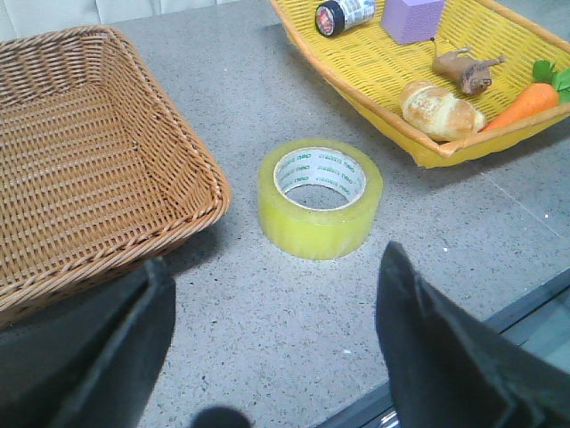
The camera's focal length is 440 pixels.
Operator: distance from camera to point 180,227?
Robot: 313 millimetres.
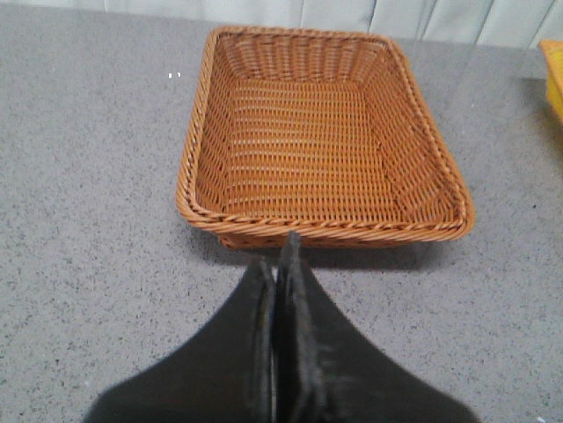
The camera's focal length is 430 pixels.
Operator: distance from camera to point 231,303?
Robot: 94 millimetres.
